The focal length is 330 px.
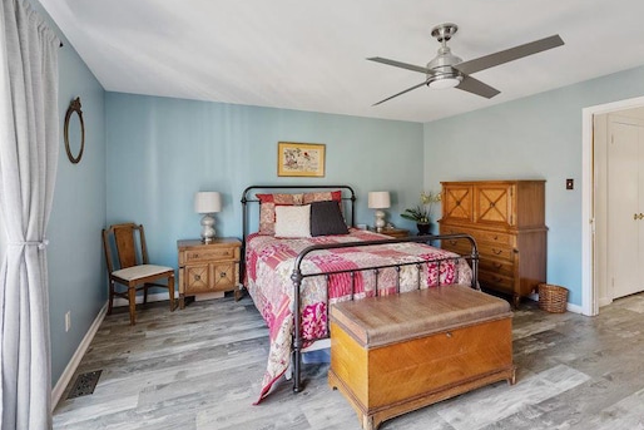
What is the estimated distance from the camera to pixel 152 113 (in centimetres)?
388

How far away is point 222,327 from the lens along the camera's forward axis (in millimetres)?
3234

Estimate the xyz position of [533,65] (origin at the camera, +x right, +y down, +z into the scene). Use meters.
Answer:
(1.96, -1.39, 2.97)

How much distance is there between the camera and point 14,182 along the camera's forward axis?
1.50 m

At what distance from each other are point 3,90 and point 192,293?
2.71 meters

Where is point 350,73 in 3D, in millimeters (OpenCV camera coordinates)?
(277, -1404, 3149)

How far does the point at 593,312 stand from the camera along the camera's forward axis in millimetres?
3525

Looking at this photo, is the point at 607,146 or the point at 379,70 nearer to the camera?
the point at 379,70

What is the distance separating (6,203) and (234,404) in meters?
1.67

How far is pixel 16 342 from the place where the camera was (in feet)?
5.13

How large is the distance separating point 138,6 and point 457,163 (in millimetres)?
4435

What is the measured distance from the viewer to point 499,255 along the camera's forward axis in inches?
152

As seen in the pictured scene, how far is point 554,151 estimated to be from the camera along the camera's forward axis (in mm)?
3729

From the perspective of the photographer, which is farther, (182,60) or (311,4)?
(182,60)

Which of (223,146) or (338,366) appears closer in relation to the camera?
(338,366)

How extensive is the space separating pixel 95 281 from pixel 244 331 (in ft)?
5.31

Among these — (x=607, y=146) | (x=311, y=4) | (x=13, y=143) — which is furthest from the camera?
(x=607, y=146)

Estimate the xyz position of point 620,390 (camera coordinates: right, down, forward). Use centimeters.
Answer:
(199, 116, 226)

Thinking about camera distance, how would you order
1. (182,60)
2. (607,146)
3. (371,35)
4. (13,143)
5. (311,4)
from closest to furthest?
(13,143) → (311,4) → (371,35) → (182,60) → (607,146)

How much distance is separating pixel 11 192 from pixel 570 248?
476cm

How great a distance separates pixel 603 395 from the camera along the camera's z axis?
2.20 metres

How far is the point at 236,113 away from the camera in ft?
14.0

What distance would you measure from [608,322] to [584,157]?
169 cm
